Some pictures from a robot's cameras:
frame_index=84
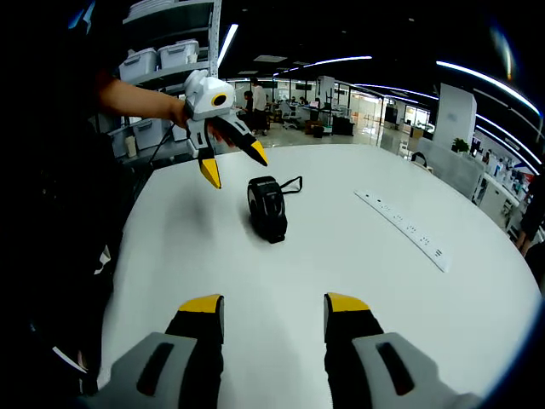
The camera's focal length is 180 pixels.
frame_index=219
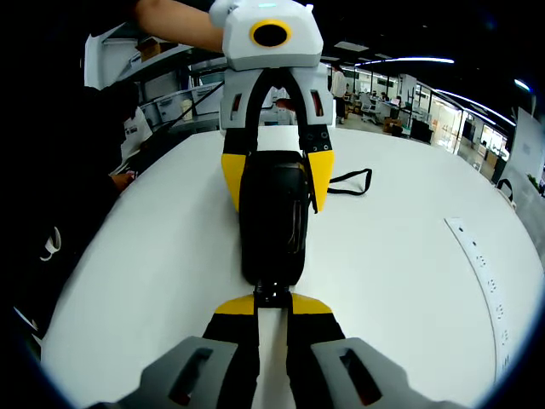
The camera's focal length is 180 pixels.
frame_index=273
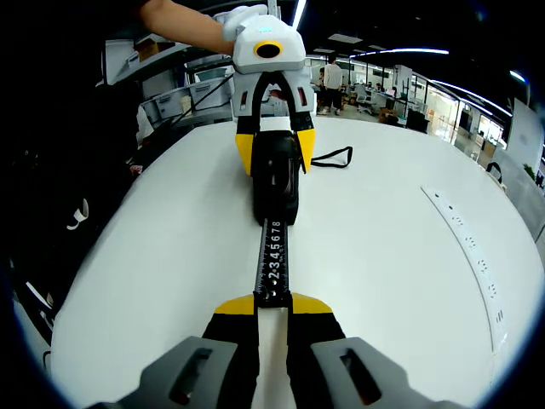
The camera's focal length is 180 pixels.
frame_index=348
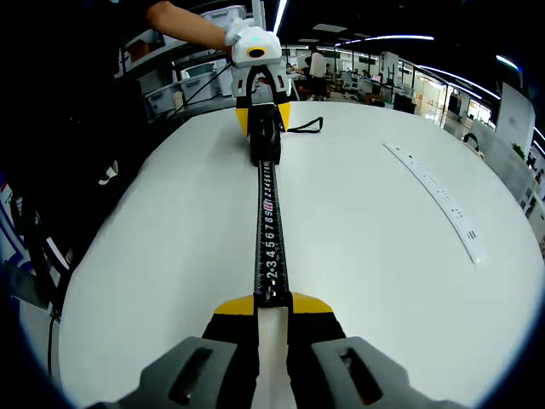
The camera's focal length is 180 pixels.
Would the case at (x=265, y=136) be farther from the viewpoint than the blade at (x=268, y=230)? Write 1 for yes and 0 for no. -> 1
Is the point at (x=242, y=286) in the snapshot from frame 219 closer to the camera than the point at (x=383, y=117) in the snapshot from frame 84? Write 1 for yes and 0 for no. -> 1
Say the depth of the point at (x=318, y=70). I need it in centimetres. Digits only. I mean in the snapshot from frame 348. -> 280.4
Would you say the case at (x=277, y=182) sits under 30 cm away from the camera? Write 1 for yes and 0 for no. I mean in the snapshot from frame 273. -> 1
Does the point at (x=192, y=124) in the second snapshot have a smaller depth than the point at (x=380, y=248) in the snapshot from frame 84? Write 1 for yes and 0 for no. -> 0
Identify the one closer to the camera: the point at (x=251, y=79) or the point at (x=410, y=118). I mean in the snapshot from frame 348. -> point at (x=251, y=79)
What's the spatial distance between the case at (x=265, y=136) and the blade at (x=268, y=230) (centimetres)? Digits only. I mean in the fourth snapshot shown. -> 14.1
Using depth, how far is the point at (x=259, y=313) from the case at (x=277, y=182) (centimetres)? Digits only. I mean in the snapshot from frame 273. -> 11.2
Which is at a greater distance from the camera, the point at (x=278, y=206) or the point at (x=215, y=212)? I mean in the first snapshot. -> point at (x=215, y=212)
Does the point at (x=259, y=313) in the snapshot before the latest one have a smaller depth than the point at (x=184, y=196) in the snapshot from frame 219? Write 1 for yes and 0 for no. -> 1
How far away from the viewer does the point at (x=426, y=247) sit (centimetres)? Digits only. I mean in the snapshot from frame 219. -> 14.9
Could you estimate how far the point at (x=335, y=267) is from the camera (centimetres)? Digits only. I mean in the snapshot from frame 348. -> 14.5
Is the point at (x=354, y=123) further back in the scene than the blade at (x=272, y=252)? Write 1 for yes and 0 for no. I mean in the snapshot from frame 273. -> 1
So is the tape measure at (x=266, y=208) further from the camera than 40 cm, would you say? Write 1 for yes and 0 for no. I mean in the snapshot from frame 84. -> 0
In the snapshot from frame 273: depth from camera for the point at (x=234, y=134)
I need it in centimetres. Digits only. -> 45.5
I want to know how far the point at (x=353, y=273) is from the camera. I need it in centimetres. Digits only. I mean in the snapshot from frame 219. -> 13.9
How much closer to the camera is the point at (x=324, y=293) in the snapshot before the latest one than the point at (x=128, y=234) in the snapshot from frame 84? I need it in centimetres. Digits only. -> 15.6
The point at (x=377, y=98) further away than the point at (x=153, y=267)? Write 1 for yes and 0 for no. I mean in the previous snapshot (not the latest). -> 1
